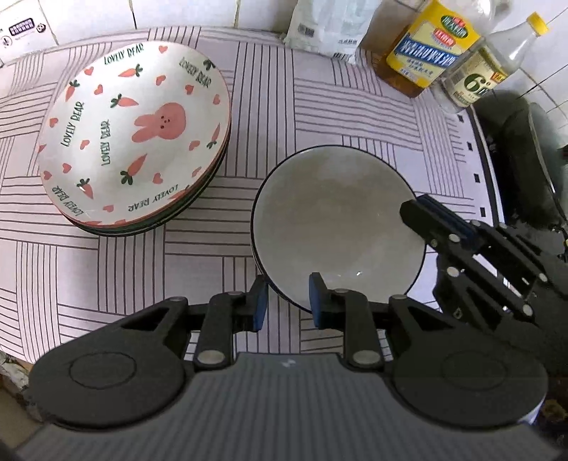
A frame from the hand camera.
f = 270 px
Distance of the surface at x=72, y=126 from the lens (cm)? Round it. Roughly 19 centimetres
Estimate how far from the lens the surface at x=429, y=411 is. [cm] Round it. Roughly 4 centimetres
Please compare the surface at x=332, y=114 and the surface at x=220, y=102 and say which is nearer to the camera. The surface at x=220, y=102
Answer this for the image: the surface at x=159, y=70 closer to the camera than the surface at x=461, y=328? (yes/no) No
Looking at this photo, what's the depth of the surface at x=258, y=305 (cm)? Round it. Roughly 10 centimetres
